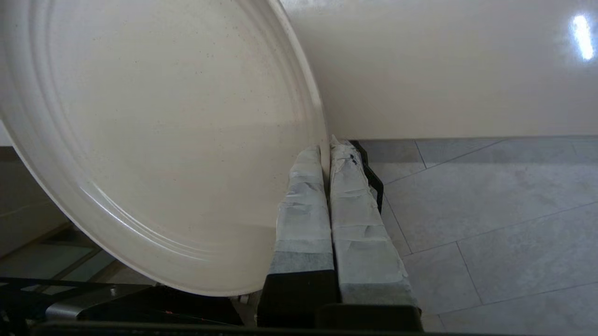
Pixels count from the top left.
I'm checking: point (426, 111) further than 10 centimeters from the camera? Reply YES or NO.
YES
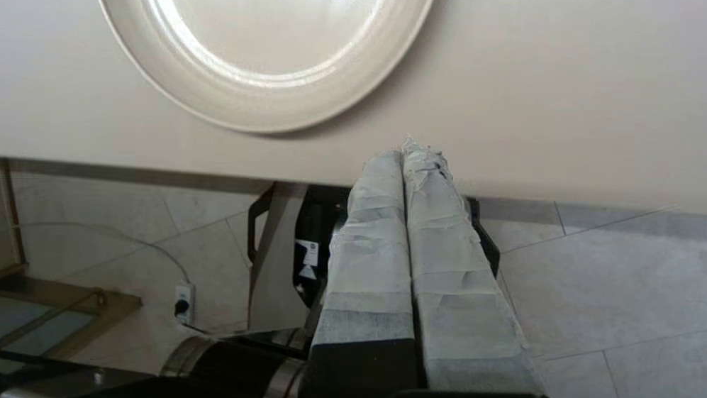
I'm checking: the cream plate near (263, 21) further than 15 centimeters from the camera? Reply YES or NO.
YES
